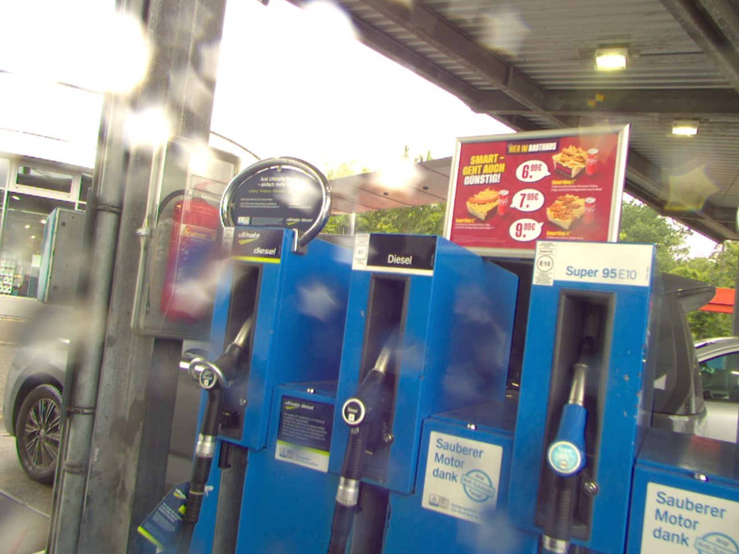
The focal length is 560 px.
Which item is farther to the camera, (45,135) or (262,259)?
(45,135)

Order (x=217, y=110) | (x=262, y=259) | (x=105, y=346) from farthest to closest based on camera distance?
(x=105, y=346) → (x=217, y=110) → (x=262, y=259)

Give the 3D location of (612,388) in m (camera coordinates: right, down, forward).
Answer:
(0.92, 0.41, 2.12)

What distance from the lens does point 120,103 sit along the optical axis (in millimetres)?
1992

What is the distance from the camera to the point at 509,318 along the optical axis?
5.31 ft

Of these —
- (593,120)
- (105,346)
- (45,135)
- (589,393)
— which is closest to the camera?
(593,120)

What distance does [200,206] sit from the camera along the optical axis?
1.88 meters

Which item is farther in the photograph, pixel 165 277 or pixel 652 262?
pixel 165 277

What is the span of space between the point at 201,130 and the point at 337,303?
0.88 metres

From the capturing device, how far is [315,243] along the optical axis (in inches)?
55.1

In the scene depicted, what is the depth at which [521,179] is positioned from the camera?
1.31m

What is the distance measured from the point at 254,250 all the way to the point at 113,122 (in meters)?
0.93

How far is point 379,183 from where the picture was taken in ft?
45.6

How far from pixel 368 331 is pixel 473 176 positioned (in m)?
0.57

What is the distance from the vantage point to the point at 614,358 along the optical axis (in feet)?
7.25

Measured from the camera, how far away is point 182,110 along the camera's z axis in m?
1.96

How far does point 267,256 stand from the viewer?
141cm

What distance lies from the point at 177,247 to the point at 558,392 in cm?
156

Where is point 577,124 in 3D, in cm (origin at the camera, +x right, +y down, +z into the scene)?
(51, -36, 140)

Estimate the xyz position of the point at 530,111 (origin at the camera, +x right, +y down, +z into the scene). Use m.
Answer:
(0.40, -0.39, 1.40)

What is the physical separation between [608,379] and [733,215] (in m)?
14.5

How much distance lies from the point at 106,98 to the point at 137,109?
0.25 meters

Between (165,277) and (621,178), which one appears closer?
(621,178)
